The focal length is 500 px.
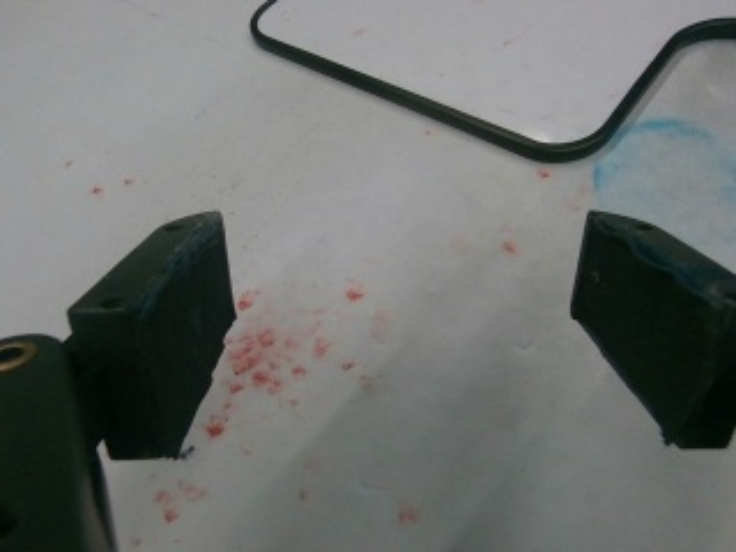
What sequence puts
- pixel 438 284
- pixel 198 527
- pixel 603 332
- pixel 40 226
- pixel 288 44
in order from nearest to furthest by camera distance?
pixel 603 332
pixel 198 527
pixel 438 284
pixel 40 226
pixel 288 44

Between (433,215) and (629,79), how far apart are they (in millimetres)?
81

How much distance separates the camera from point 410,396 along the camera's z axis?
0.123 m

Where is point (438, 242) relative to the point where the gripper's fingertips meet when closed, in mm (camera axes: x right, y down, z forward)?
(14, -5, 38)

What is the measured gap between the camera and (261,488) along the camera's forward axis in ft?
0.388

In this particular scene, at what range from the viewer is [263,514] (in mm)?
115

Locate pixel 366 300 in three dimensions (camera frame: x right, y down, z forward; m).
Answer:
(0.000, 0.007, 0.140)

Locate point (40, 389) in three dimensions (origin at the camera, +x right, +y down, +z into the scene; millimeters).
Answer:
(-42, 15, 64)

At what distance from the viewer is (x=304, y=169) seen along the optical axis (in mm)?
170

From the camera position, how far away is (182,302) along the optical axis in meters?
0.086

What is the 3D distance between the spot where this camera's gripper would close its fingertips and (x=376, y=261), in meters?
0.038

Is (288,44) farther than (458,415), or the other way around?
(288,44)

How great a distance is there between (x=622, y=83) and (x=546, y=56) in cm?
2.8

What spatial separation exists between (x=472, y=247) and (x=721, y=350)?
7.8 centimetres

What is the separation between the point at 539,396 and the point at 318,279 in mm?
68

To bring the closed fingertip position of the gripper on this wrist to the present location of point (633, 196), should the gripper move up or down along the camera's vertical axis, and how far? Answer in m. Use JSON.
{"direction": "up", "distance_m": 0.018}

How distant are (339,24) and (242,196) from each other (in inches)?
3.60

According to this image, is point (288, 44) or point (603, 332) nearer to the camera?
point (603, 332)

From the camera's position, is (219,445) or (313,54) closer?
(219,445)

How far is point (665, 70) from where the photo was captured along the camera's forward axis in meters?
0.164

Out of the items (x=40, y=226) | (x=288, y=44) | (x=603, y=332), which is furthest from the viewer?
(x=288, y=44)

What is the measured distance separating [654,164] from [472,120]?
0.185ft

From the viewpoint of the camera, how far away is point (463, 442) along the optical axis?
11.5 cm

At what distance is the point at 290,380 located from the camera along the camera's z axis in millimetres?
131

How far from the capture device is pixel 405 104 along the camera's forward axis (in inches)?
6.88

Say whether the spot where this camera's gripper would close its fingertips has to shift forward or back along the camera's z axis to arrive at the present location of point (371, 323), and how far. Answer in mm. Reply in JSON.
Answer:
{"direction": "forward", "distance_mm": 28}

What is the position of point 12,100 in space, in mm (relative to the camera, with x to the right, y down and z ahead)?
(-160, -79, 226)
